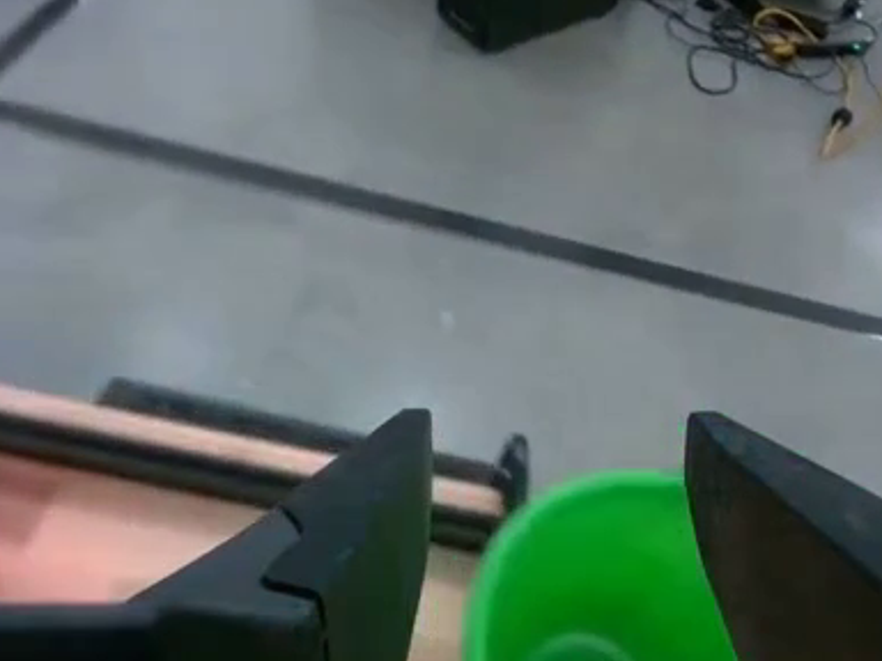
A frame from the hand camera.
Operator: Is the green basket seen at (609, 620) left or right of the robot hand?
Robot: Right, that's it.
Operator: From the fingertips, how far forward (along the gripper axis) is the green basket seen at (609, 620) in cm?
Robot: 23.0 cm.
Operator: In the picture from the camera on the wrist, what's the up/down difference between the green basket seen at (609, 620) and the gripper's direction line in cm?
Robot: 23.9 cm down in the tool frame.
